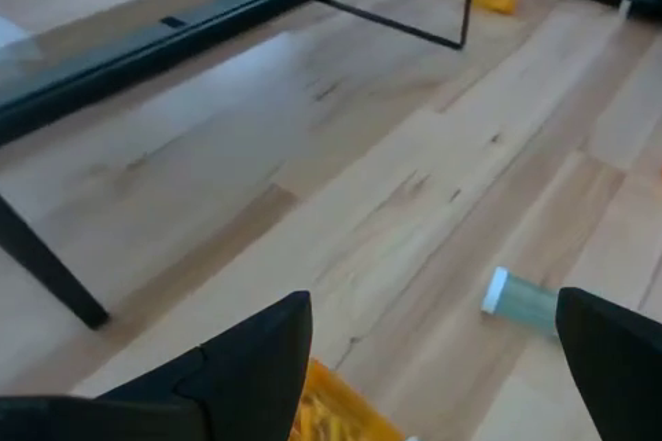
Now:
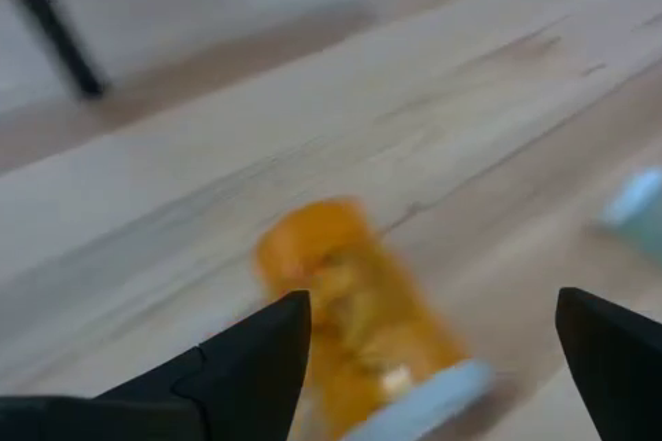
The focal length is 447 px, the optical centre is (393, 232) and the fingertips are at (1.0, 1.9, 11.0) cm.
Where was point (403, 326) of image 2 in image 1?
[363, 436]
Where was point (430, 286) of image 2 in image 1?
[375, 397]
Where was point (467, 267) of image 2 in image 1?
[399, 374]
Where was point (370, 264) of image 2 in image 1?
[335, 396]
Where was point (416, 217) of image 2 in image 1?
[355, 349]
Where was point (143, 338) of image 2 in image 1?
out of view
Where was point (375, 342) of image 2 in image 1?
out of view
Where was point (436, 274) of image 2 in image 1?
[378, 387]
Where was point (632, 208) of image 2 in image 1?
[498, 296]
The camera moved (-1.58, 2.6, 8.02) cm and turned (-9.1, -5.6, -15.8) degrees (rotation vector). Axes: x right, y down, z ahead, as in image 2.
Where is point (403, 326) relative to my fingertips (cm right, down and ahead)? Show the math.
In image 1: (363, 436)
Lens distortion: small
With the camera's turn undone = (363, 436) rotated by (9.1, 5.6, 15.8) degrees = (365, 346)
Parallax in x = 365 - 403 = -38 px
Pixels from centre = 365 - 393 = -28 px
Depth = (focal length · move right - pixels from centre · move ahead) / parallax = (447 · (-1.58) - (-28) · 8.02) / (-38) = (-706.26 - (-224.56)) / (-38) = -481.7 / (-38) = 12.7 cm
Right of the camera = (x - centre x) · depth / focal length = (403 - 393) · 12.7 / 447 = 0.3 cm
Down from the camera = (y - centre y) · depth / focal length = (326 - 232) · 12.7 / 447 = 2.7 cm
Offset = (right, down, depth) - fingertips = (0.3, 2.7, 12.7) - (1.0, 1.9, 11.0) = (-0.7, 0.8, 1.7) cm
Would closing now pinch that exact spot? maybe
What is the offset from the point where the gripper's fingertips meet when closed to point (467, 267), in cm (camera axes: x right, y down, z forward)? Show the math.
In image 1: (399, 374)
Lens distortion: small
With the camera's turn undone = (399, 374) rotated by (9.1, 5.6, 15.8) degrees = (413, 302)
Parallax in x = 413 - 467 = -54 px
Pixels from centre = 413 - 393 = 20 px
Depth = (focal length · move right - pixels from centre · move ahead) / parallax = (447 · (-1.58) - 20 · 8.02) / (-54) = (-706.26 - 160.4) / (-54) = -866.66 / (-54) = 16.0 cm
Right of the camera = (x - centre x) · depth / focal length = (467 - 393) · 16.0 / 447 = 2.6 cm
Down from the camera = (y - centre y) · depth / focal length = (267 - 232) · 16.0 / 447 = 1.3 cm
Offset = (right, down, depth) - fingertips = (2.6, 1.3, 16.0) - (1.0, 1.9, 11.0) = (1.6, -0.6, 5.0) cm
Would closing now pinch that exact spot? no
